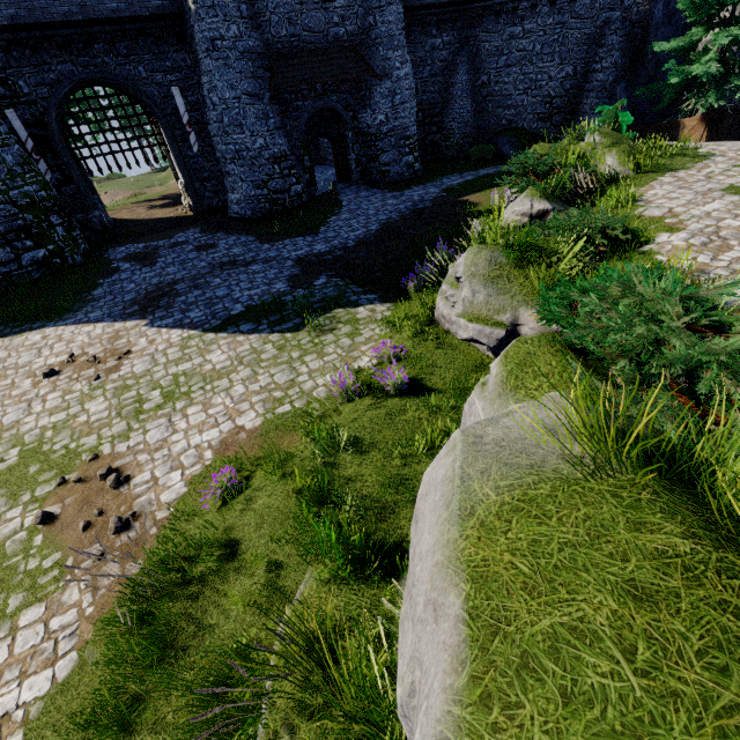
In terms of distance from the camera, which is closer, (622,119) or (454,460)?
(454,460)

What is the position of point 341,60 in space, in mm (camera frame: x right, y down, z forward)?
(-1438, -15700, 18781)

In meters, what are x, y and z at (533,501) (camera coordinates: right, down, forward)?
(1.00, 0.80, 2.26)

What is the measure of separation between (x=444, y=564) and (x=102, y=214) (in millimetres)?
24615

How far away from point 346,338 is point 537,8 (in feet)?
81.5

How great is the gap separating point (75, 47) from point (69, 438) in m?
19.2

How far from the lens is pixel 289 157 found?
19.7 m

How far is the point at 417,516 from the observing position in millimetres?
3240

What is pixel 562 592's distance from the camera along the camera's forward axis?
5.76 ft

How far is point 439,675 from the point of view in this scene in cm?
180

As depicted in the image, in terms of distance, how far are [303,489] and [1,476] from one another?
6224mm

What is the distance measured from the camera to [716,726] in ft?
4.09

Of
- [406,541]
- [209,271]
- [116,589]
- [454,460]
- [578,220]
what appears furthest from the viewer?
[209,271]

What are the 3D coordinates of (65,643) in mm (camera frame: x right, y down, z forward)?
(-3927, 3525, 4770)

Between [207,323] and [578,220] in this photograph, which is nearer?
[578,220]

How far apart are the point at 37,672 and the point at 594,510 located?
6.60m

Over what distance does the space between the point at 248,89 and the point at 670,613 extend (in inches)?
865

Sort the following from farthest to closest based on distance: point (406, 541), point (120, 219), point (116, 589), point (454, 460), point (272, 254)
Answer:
point (120, 219), point (272, 254), point (116, 589), point (406, 541), point (454, 460)

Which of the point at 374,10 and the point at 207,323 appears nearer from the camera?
the point at 207,323

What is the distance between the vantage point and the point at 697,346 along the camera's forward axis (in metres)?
3.14

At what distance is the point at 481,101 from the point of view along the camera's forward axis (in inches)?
971

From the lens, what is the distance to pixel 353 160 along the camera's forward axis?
72.4ft

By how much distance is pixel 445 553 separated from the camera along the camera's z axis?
2332mm
